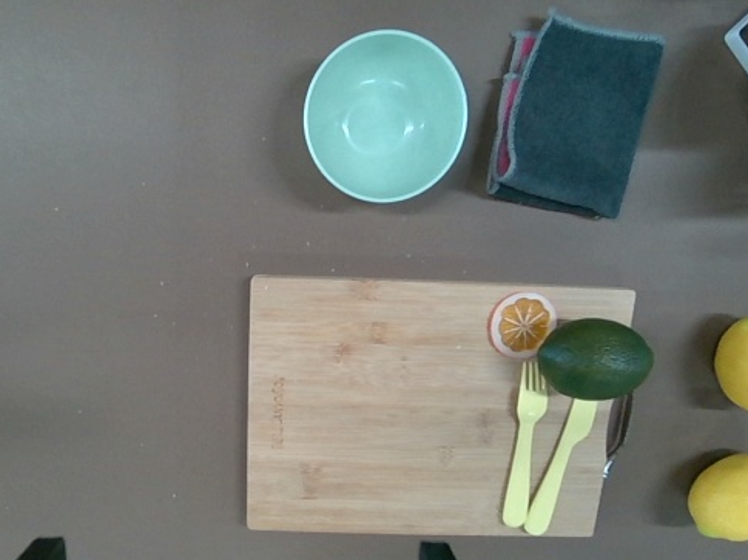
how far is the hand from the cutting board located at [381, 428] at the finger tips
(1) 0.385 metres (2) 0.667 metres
1

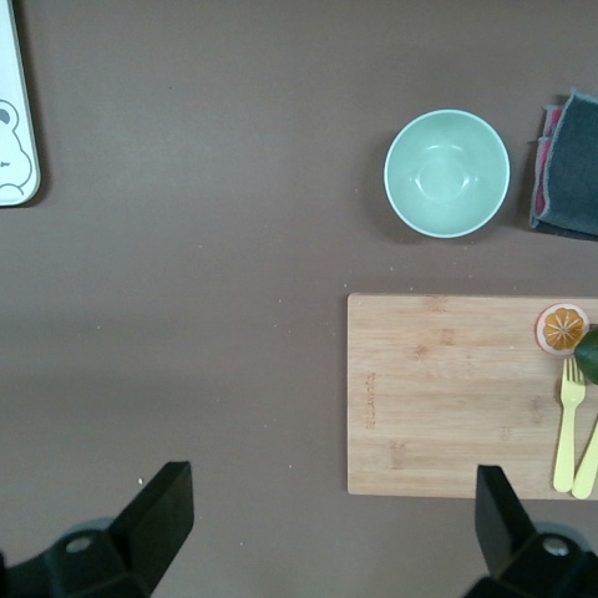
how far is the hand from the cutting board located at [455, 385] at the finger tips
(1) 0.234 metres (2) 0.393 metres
2

